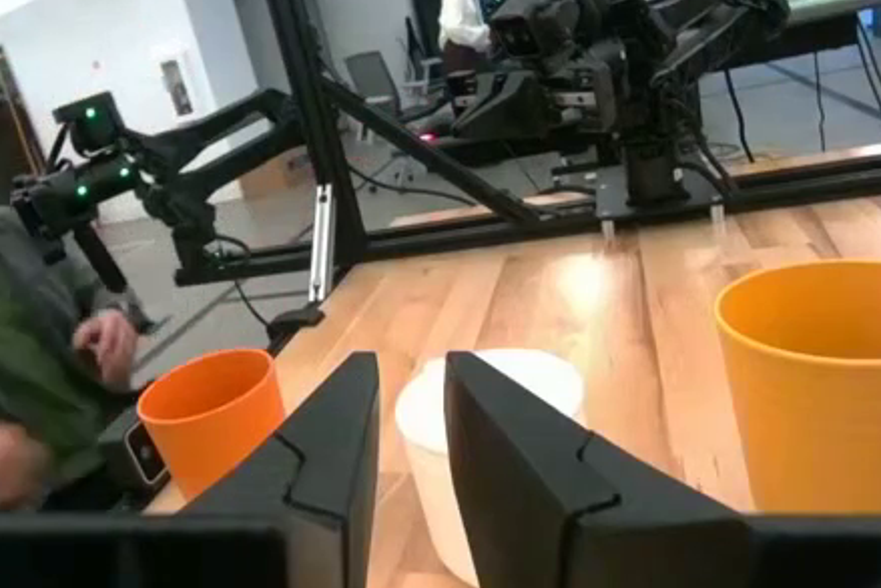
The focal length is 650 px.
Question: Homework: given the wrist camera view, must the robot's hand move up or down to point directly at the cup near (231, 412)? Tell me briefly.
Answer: Pointing the TCP at the cup near (231, 412) means moving it in the image down.

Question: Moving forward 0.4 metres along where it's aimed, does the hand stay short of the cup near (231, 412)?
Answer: no

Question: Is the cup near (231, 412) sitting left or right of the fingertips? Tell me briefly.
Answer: From the hand's current position, the cup near (231, 412) is to the left.

